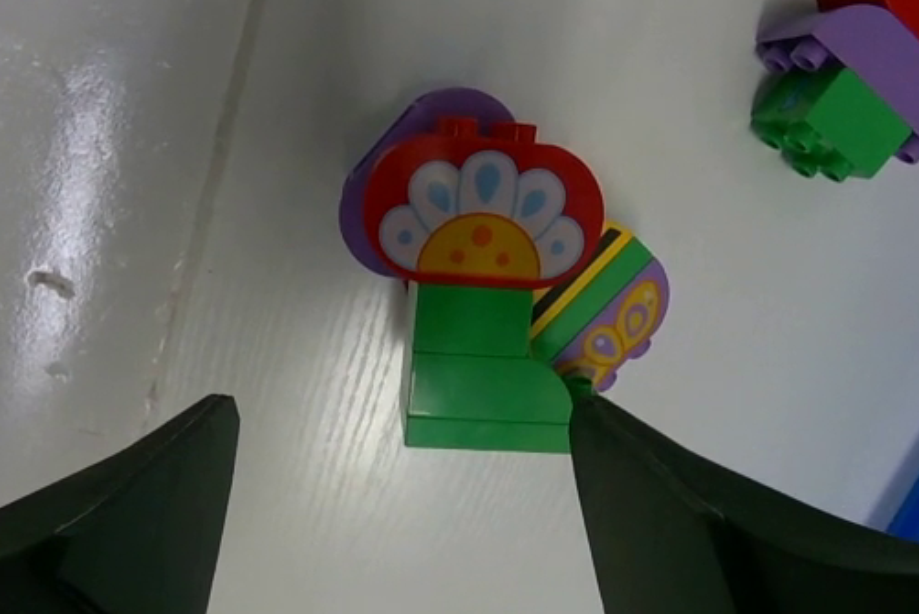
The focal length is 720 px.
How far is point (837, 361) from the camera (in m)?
0.272
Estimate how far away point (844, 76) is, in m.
0.214
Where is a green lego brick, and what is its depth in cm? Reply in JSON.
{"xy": [830, 123], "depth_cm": 21.8}
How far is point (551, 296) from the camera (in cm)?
22.7
